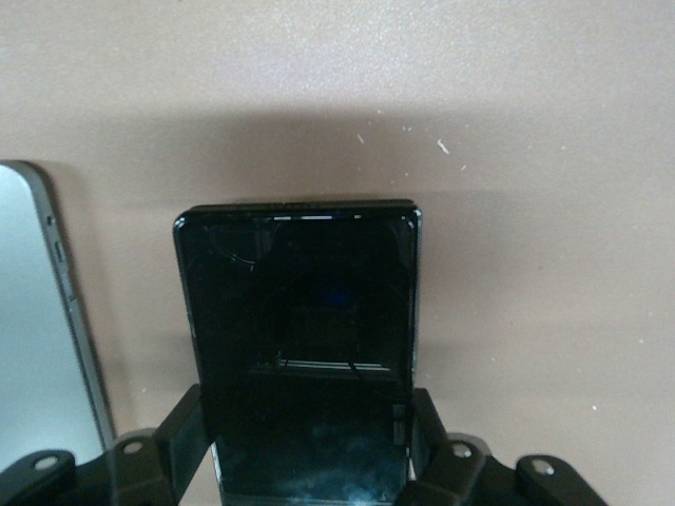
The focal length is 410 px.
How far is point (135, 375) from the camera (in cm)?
18.3
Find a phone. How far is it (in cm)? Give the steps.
Pixel: (301, 290)
Opposite edges: (195, 352), (415, 352)
Span in the image = 415 - 195 = 220 px
Real span ≈ 7.0 cm
Depth = focal length * real span / span in the image = 410 * 7.0 / 220 = 13.0 cm
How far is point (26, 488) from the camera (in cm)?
9.5
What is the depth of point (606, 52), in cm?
13.2
